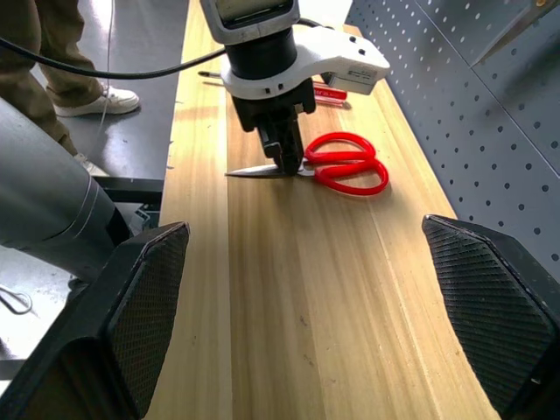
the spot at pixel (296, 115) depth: 262 mm
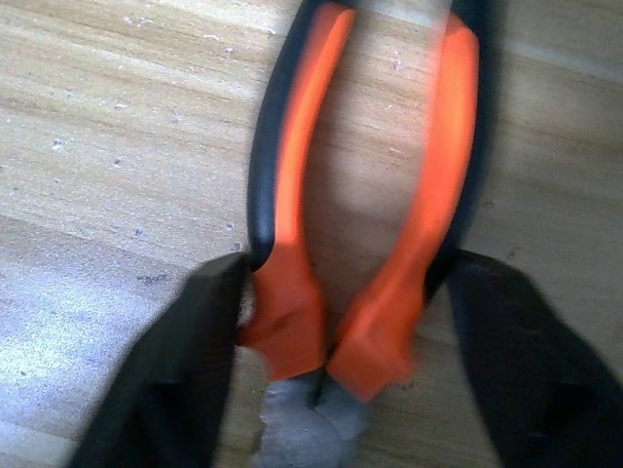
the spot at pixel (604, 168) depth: 102 mm
